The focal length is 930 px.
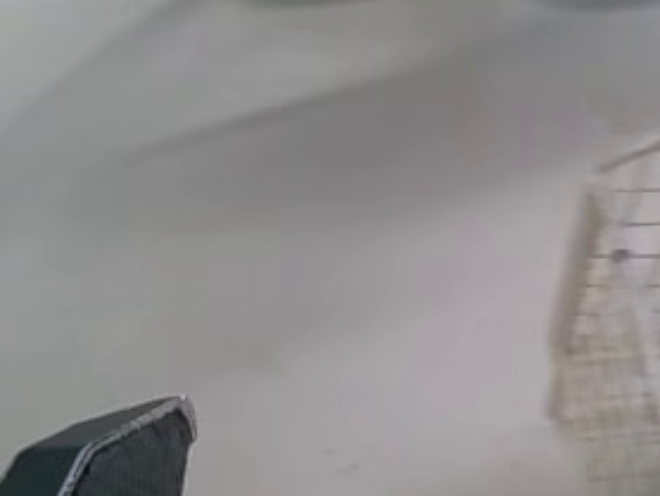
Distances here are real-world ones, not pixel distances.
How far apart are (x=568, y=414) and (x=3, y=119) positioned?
0.26 metres

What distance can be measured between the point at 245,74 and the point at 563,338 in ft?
0.66

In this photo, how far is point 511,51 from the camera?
41.4 cm

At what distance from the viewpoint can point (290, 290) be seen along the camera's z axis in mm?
332

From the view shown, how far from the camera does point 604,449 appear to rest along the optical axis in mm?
281

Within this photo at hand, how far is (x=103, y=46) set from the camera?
42.9 centimetres

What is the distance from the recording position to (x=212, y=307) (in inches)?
12.97

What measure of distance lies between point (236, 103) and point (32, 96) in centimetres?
8.5

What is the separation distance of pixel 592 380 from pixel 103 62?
0.25 m

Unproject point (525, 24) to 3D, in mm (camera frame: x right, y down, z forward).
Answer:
(89, -100, 426)

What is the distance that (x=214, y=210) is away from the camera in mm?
361

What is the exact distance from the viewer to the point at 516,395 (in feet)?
0.97

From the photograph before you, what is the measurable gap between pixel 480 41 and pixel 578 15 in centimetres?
4.9

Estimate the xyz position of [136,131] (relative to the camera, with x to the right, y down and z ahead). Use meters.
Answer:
(-0.077, -0.046, 0.392)

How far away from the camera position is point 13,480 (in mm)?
76

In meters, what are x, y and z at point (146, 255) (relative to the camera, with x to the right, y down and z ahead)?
(-0.066, 0.003, 0.348)

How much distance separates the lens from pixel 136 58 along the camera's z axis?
1.385ft

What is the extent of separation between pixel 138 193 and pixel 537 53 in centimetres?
18.1
